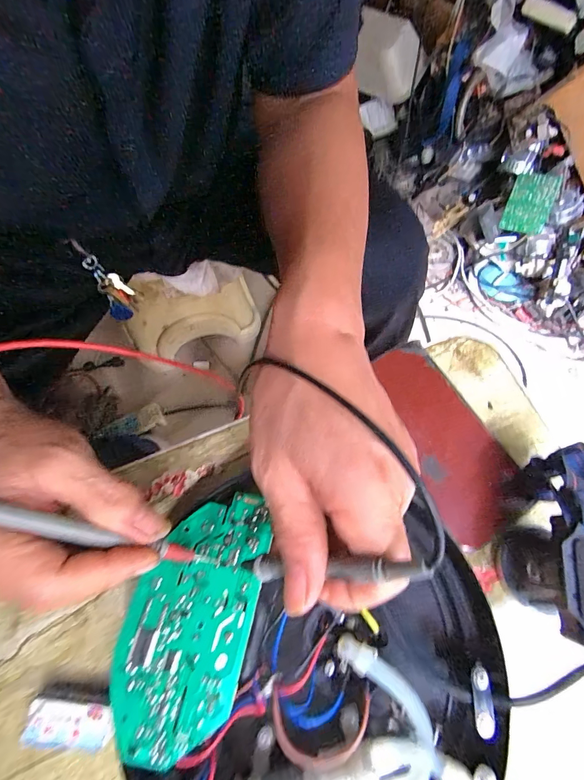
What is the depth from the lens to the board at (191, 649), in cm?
21.8
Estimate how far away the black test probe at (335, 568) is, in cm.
16.4
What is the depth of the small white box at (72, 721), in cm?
22.0
